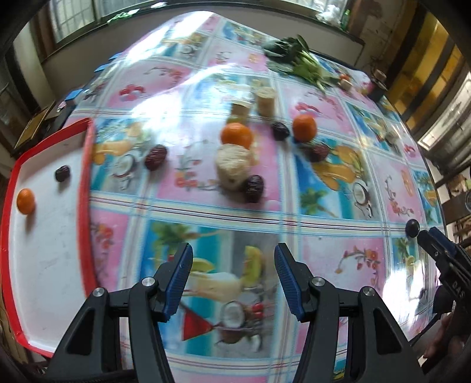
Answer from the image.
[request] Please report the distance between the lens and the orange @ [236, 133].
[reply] In this image, the depth of the orange @ [236, 133] is roughly 17.7 centimetres.
